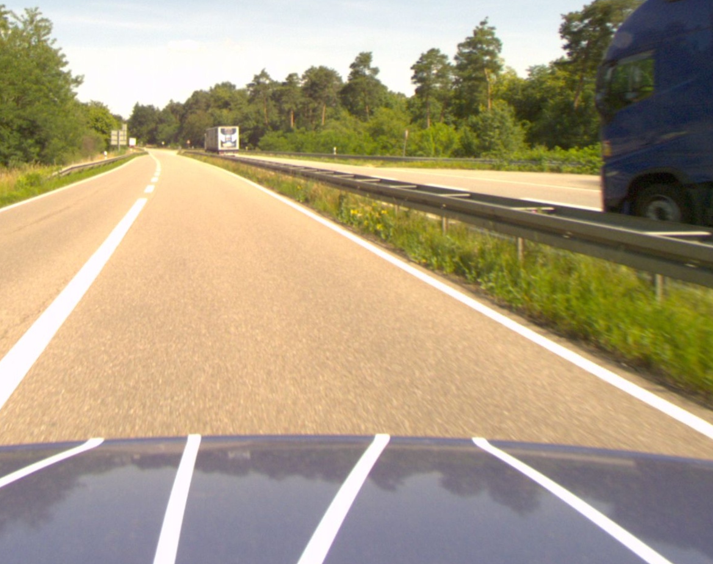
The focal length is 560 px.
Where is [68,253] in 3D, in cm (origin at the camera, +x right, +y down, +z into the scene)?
(-464, -32, 833)

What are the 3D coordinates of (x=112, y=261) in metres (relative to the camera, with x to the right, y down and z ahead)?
(-3.65, -0.21, 7.89)

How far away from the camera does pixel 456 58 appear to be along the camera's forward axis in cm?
7319

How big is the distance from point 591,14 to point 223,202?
57.0 m

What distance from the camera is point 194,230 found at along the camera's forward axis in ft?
38.6

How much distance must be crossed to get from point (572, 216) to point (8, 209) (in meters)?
14.8

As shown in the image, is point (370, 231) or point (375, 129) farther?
point (375, 129)

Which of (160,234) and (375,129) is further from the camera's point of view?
(375,129)

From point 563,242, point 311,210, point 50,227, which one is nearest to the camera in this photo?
point 563,242

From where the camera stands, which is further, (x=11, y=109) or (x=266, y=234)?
(x=11, y=109)

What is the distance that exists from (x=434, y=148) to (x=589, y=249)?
112 feet

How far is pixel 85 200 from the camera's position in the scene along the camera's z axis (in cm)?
1608

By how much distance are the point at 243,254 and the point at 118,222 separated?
4095mm

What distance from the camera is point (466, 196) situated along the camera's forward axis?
21.0 metres

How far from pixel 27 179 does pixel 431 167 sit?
86.5 feet

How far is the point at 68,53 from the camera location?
3945cm

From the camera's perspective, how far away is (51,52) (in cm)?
3504

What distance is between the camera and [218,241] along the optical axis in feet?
31.6

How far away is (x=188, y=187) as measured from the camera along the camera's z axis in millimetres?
20843

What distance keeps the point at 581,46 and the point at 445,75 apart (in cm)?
2401

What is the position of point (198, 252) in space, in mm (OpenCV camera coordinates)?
(-2715, -422, 9343)

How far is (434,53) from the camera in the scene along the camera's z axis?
267ft

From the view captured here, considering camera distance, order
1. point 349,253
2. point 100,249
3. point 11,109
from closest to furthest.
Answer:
point 100,249 < point 349,253 < point 11,109
